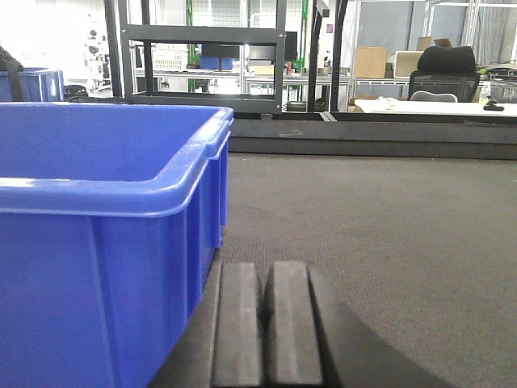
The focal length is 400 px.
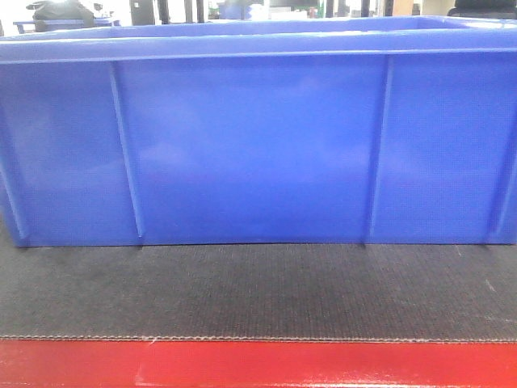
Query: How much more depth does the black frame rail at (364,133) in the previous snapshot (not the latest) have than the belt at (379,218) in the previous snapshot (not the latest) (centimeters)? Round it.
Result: 38 centimetres
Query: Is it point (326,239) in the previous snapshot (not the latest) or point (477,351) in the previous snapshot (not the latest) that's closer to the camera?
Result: Point (477,351) in the previous snapshot (not the latest)
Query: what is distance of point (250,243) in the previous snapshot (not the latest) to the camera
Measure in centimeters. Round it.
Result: 54 centimetres
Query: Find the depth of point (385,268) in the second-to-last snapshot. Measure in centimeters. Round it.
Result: 48 centimetres
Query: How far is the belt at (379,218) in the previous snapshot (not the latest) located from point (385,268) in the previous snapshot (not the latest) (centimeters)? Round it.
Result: 16 centimetres
